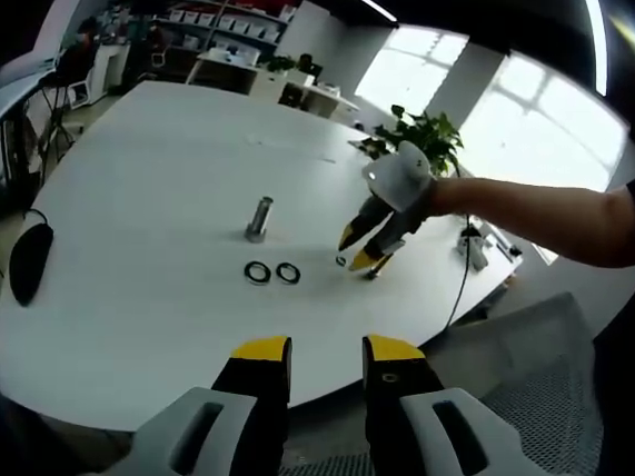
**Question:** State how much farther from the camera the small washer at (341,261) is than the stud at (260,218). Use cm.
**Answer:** 7.6 centimetres.

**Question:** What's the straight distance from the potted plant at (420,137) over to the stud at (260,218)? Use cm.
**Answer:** 91.1 centimetres.

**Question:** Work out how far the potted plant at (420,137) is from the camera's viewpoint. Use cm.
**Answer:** 91.8 centimetres.

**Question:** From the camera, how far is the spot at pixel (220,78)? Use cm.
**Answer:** 333.5 centimetres.

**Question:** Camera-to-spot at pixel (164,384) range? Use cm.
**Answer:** 15.4 centimetres.

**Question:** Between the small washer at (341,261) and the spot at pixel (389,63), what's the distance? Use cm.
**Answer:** 474.3 centimetres.

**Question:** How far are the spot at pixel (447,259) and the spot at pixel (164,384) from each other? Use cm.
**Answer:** 70.2 centimetres.

